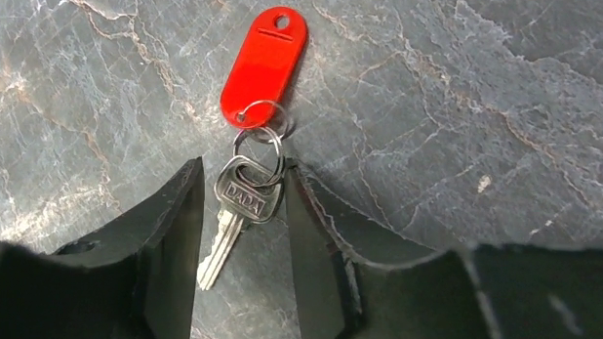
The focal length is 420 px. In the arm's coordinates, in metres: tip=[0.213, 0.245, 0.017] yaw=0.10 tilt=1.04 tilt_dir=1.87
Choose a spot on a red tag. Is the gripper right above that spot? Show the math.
Red tag: pixel (272, 47)
Spot straight below the gripper: (252, 167)
Gap right in the image ≈ 0.010 m
Gap up in the image ≈ 0.043 m
Image right, in the arm's axes = (cos(yaw), sin(yaw)) = (cos(0.10), sin(0.10)) = (0.995, 0.100)
Image up, in the arm's axes = (-sin(yaw), cos(yaw)) = (-0.100, 0.995)
Move = gap right × image right + gap up × image up = 0.010 × (0.995, 0.100) + 0.043 × (-0.100, 0.995) = (0.006, 0.044) m
New position = tip + move = (0.213, 0.245) + (0.006, 0.044) = (0.219, 0.289) m
Length of the move = √(0.006² + 0.044²) = 0.044 m
Lined up (within 0.02 m)? 0.044 ≥ 0.02, so no
